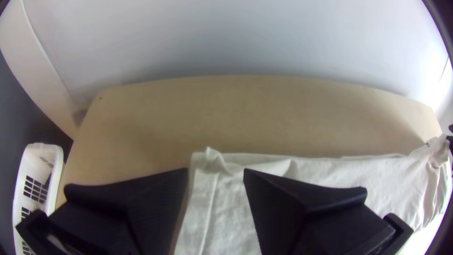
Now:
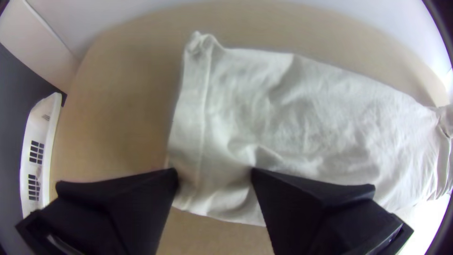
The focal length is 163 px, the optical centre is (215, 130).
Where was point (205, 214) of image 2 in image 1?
out of view
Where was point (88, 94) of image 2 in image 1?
[94, 165]
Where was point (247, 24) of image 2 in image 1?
[246, 113]
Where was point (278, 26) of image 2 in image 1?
[275, 115]
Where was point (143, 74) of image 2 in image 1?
[151, 162]
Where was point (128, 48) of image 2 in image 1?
[132, 125]
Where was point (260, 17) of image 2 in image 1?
[259, 104]
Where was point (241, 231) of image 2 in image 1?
out of view
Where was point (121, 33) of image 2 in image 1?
[124, 102]
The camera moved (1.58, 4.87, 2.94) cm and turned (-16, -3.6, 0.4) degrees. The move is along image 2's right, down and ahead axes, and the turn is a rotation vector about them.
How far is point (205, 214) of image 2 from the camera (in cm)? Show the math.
In image 1: out of view, so can't triangulate
Depth by eye ≈ 10.7 cm
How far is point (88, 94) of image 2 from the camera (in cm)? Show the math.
In image 1: (94, 165)
Lens distortion: too large to triangulate
Depth by eye ≈ 17.9 cm
